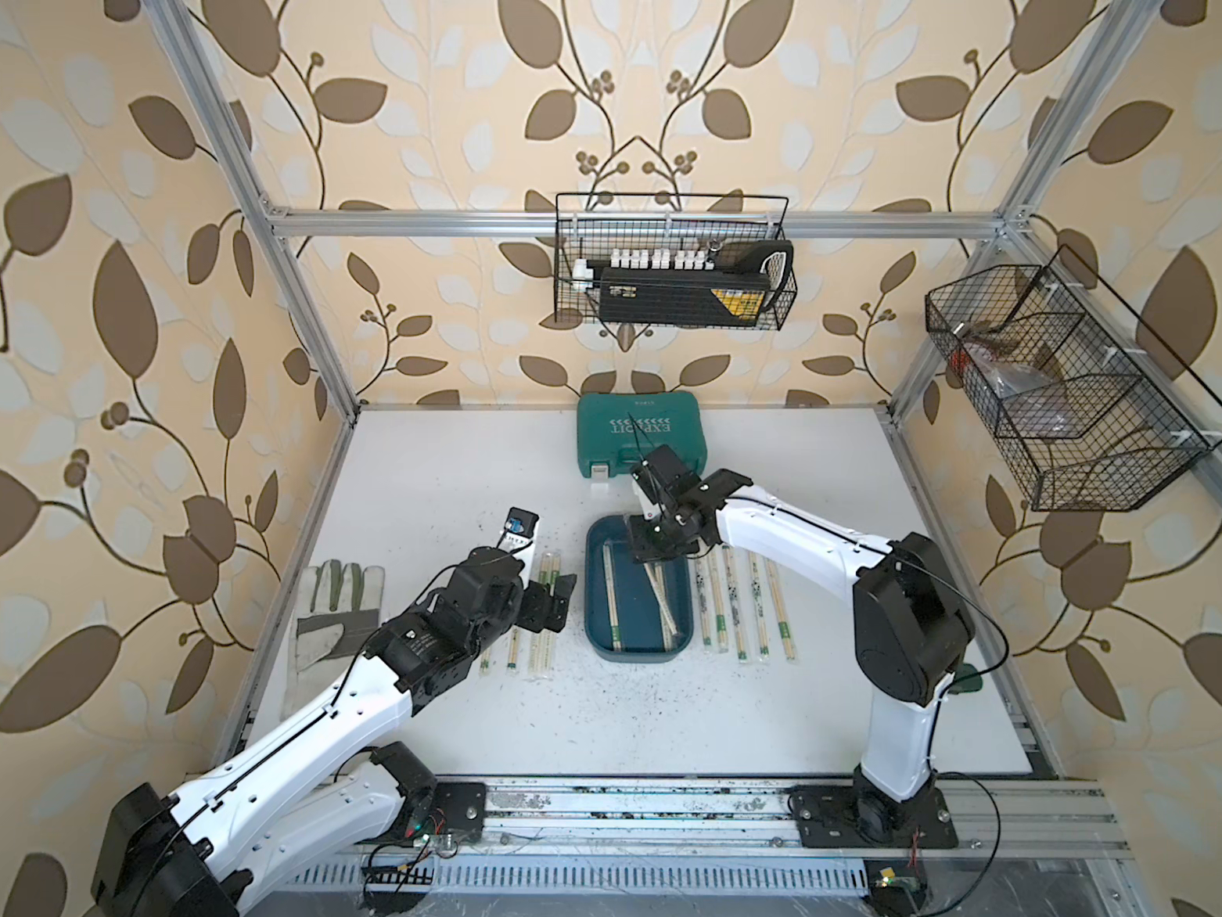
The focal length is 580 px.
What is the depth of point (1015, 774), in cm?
80.3
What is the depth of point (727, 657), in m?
0.892
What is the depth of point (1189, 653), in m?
0.669
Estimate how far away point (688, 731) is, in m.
0.836
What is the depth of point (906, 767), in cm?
60.3
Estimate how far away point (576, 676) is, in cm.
87.5
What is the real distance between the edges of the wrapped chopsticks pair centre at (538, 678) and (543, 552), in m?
0.210
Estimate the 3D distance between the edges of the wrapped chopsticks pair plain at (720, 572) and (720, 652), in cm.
13.2
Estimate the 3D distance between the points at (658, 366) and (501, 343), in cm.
32.1
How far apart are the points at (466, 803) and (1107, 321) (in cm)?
105.6
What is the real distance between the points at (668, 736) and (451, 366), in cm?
79.3
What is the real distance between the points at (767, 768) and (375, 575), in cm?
67.9
